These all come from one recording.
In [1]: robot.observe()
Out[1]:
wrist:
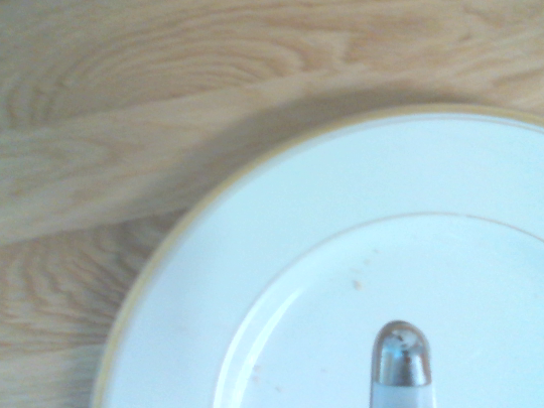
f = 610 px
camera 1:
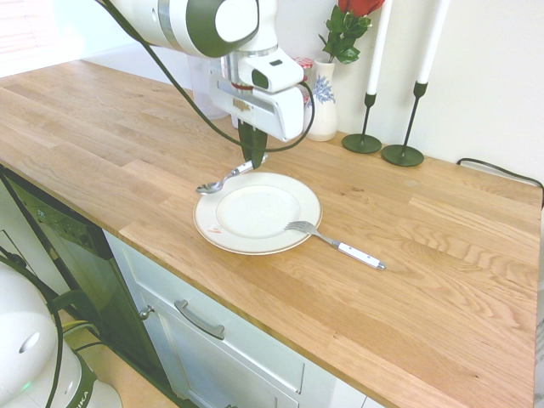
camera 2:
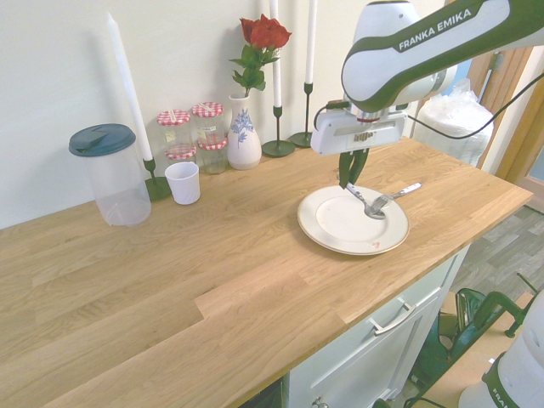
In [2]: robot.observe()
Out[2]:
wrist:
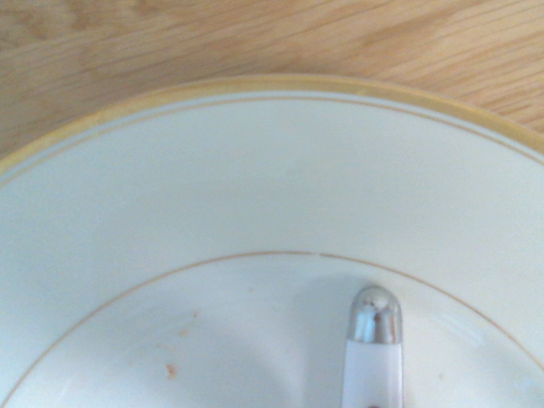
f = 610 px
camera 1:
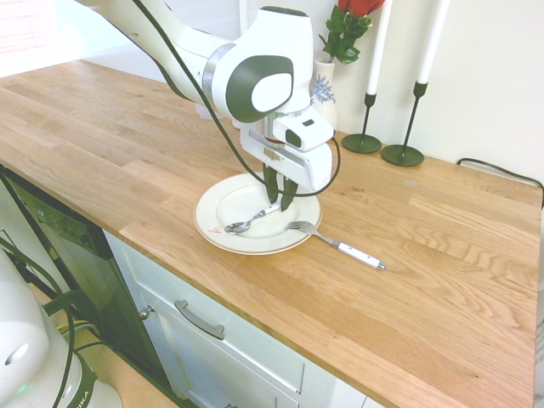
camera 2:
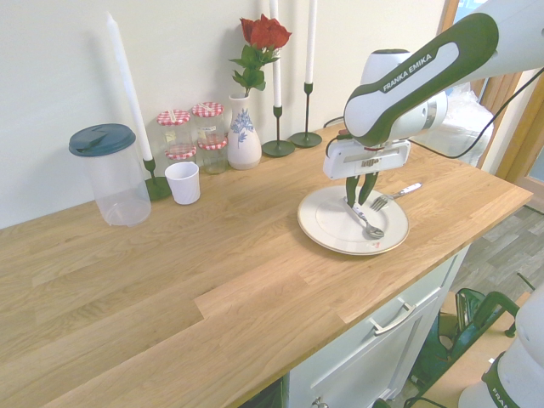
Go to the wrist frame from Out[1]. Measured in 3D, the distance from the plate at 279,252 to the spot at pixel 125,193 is 7.5 cm.
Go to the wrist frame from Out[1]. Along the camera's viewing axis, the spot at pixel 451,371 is 24.4 cm out.
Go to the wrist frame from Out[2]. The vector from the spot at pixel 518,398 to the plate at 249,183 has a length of 8.2 cm.
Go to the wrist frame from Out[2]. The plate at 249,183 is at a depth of 14.9 cm.
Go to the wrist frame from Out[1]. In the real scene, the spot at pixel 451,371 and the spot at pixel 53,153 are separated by 18.9 cm, point to point.
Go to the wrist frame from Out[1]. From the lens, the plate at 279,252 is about 23.8 cm away.
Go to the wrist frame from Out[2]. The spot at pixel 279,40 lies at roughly 16.8 cm from the camera.
